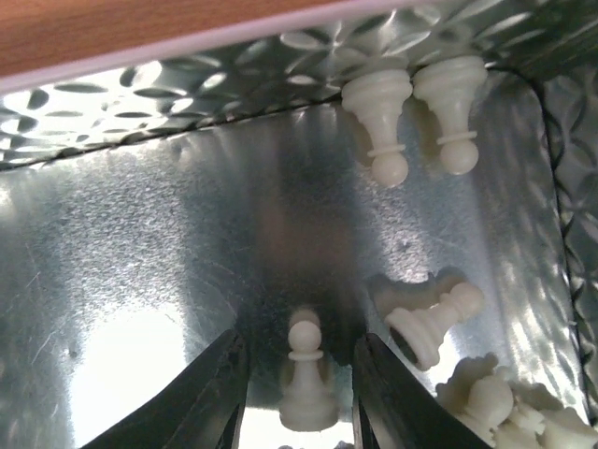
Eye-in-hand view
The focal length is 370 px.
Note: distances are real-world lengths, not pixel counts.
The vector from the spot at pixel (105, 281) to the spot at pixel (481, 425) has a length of 4 in.
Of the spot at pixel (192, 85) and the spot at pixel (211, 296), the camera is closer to the spot at pixel (192, 85).
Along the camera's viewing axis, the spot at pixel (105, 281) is 4 in out.
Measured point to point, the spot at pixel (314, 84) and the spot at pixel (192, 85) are 1 in apart.
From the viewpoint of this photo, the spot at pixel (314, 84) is 3 in away.
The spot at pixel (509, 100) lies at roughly 4 in from the camera.
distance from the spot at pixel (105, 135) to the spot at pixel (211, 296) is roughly 2 in
